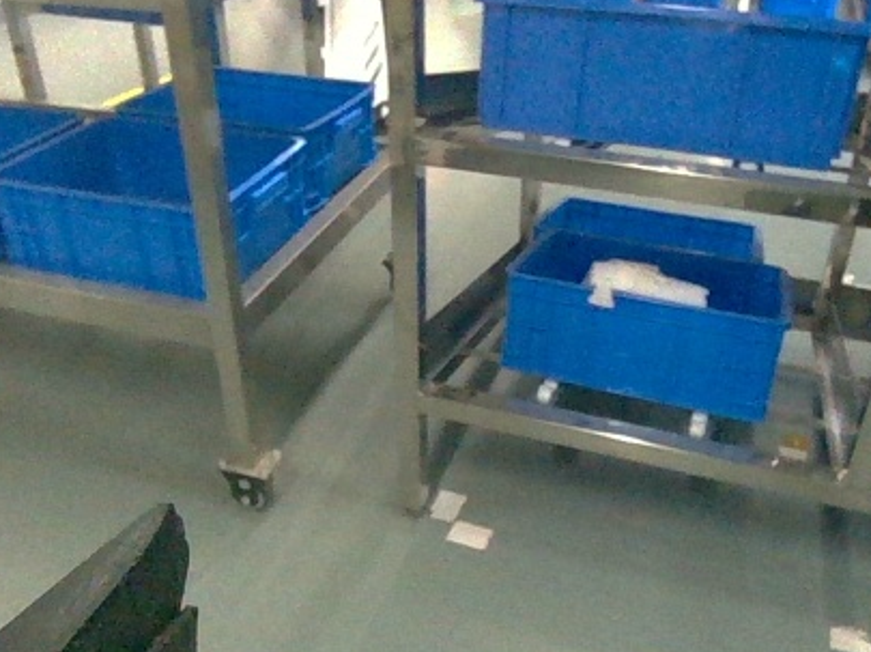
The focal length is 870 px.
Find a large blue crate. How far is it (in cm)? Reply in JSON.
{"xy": [708, 360], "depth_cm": 130.4}
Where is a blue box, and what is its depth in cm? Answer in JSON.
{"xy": [743, 87], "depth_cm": 104.9}
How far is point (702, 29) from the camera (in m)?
1.041
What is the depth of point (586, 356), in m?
1.364
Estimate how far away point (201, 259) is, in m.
1.251
